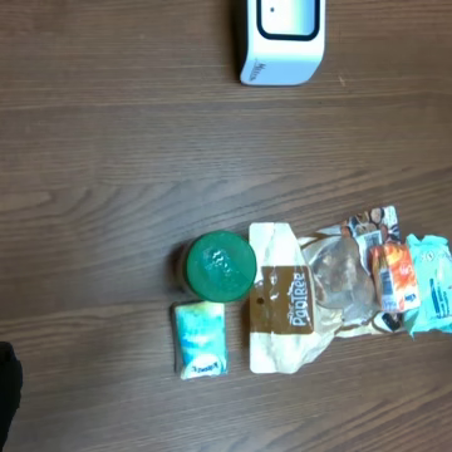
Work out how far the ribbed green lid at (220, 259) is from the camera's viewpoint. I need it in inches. 14.6 inches.
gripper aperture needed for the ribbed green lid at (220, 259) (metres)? 0.065 metres.
